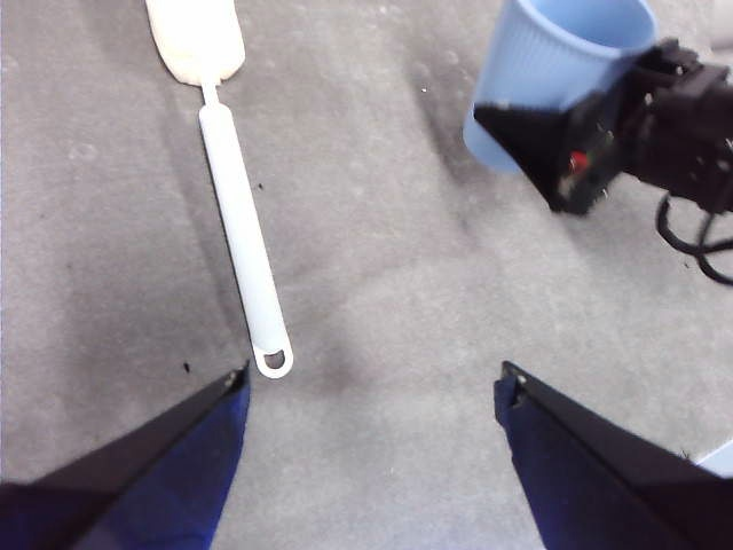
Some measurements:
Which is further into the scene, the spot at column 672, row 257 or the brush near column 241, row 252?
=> the spot at column 672, row 257
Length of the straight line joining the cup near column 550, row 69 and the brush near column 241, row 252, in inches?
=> 7.5 in
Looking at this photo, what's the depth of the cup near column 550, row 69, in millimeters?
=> 271 mm
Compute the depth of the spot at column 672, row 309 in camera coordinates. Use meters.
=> 0.397 m
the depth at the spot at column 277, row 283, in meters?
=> 0.299 m
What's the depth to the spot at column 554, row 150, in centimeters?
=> 28.5 cm
